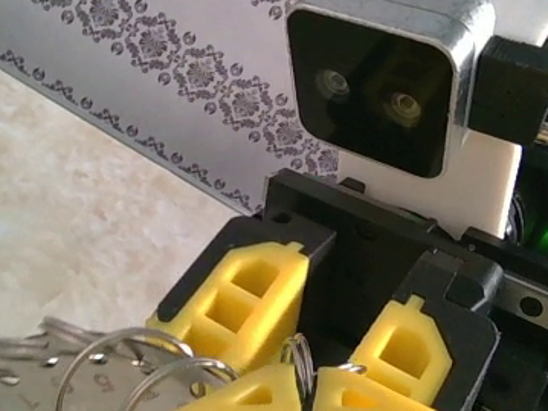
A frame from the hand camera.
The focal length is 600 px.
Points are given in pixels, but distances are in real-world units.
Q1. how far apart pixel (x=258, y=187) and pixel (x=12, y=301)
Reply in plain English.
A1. Pixel (x=12, y=301) lies at a distance from pixel (x=258, y=187) of about 36.7 centimetres.

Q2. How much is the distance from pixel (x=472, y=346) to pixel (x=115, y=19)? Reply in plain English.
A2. The 3D distance between pixel (x=472, y=346) and pixel (x=115, y=19) comes to 59.5 centimetres.

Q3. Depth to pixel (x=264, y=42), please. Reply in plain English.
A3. The distance from the camera to pixel (x=264, y=42) is 63.8 centimetres.

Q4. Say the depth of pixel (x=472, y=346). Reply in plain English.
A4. Relative to the camera, pixel (x=472, y=346) sits at a depth of 13.3 centimetres.

